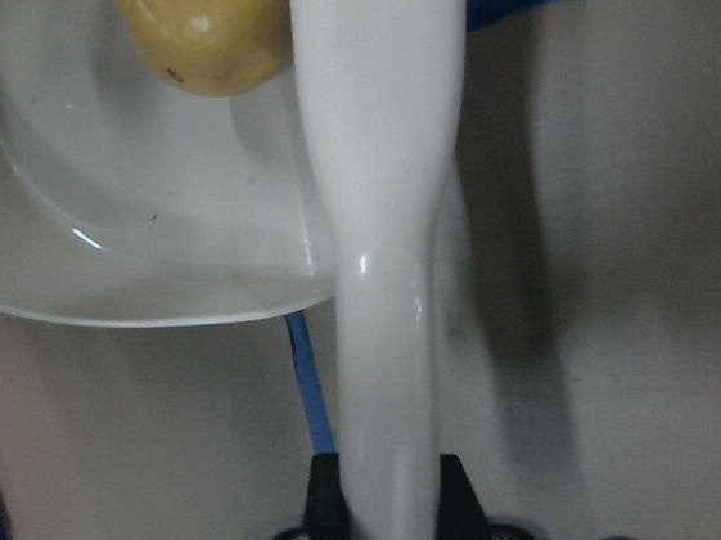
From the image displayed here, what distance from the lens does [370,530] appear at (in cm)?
13.4

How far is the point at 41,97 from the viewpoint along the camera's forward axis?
9.75 inches

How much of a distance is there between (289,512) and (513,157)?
0.585 ft

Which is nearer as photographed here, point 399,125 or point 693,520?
point 399,125

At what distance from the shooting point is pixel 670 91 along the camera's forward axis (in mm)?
173

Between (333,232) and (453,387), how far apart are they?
0.341ft

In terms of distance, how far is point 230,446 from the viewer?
0.265 meters

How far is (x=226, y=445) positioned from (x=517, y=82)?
19.1 centimetres

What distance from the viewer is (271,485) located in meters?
0.262

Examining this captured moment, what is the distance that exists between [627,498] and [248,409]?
15.0 centimetres

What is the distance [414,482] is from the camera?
13.3 cm

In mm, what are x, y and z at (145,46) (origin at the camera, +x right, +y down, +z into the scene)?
(-58, -60, 161)

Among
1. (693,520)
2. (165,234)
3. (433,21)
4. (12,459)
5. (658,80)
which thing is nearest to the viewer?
(433,21)

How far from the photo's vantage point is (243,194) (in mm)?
225

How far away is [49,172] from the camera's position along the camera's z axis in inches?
9.87

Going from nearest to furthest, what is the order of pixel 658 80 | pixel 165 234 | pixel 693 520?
pixel 658 80 → pixel 693 520 → pixel 165 234

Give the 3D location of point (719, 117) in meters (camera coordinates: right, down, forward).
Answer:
(0.100, -0.043, 0.170)

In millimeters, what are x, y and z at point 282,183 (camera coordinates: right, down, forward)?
(-29, -32, 219)

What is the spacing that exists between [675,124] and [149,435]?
250 mm

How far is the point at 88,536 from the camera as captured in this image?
31.9 centimetres

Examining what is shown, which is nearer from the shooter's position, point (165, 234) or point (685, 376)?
point (685, 376)

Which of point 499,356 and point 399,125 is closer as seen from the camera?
point 399,125

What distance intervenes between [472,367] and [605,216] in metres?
0.068
